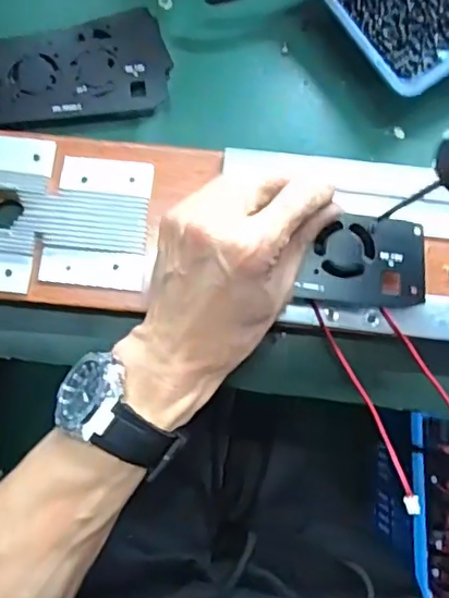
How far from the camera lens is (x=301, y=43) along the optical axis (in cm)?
44.8

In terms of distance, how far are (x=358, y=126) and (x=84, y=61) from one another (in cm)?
20.0

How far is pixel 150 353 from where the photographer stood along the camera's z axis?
0.354 metres

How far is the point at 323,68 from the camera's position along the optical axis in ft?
1.459

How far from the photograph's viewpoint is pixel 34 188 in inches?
15.80

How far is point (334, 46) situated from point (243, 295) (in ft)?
0.754

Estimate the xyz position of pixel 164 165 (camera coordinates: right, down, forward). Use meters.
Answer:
(-0.040, -0.089, 0.412)

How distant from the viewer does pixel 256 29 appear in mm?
447

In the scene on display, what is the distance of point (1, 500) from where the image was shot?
35.0cm

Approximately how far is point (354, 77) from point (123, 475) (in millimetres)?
307

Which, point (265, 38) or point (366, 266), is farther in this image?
point (265, 38)

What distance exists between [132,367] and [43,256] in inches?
4.04

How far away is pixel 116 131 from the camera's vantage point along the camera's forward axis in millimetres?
428

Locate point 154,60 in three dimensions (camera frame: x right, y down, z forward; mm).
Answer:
(-50, -169, 432)

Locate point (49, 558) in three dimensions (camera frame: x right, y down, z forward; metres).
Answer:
(-0.091, 0.134, 0.343)

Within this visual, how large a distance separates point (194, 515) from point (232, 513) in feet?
0.220

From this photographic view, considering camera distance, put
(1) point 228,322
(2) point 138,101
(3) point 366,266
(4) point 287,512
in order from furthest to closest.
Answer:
(4) point 287,512
(2) point 138,101
(3) point 366,266
(1) point 228,322

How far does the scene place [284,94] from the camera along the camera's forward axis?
447 millimetres

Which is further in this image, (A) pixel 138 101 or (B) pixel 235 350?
(A) pixel 138 101

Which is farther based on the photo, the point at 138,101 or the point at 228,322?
the point at 138,101

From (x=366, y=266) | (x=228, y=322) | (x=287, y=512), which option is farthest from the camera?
(x=287, y=512)

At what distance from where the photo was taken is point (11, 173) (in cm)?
39.9

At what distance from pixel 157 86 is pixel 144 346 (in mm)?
192
